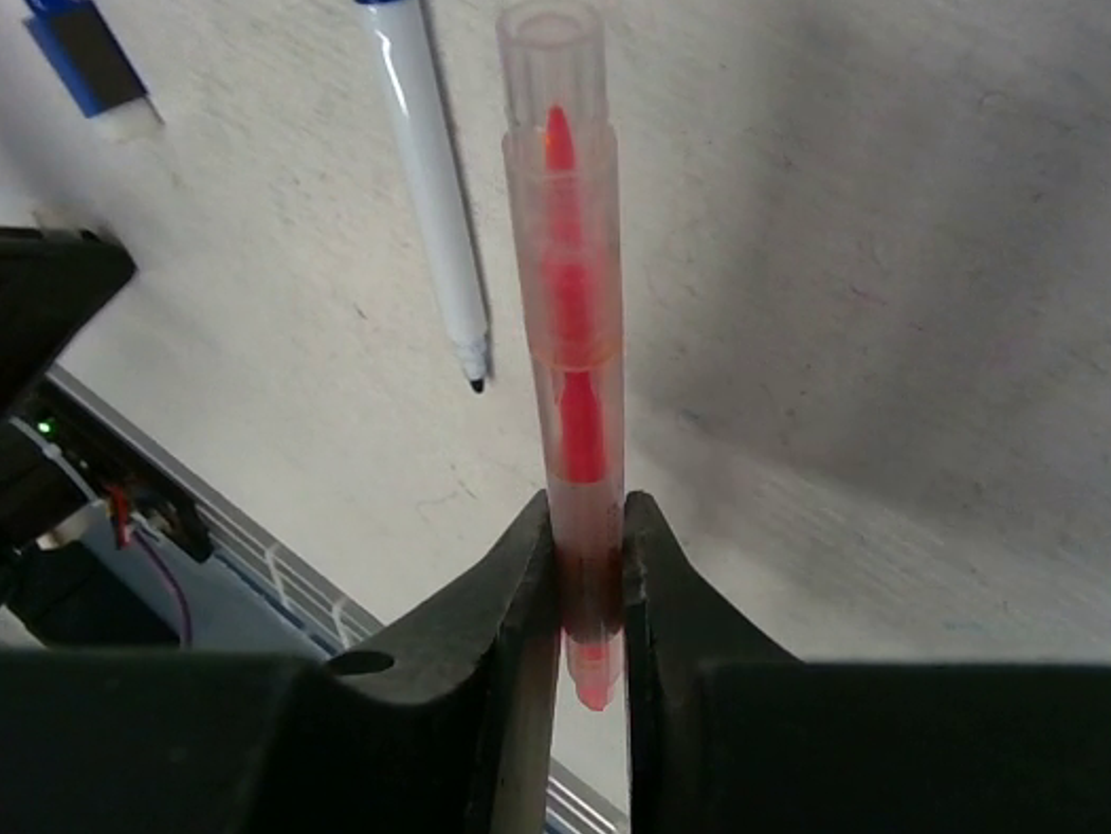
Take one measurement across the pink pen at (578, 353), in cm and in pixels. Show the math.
True span: about 1.2 cm
Opposite edges: (532, 356), (620, 351)
Apparent span = sqrt((620 - 532)^2 + (356 - 351)^2) = 88 px
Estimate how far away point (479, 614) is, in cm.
9.2
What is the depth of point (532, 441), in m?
0.196
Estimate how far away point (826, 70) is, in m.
0.101
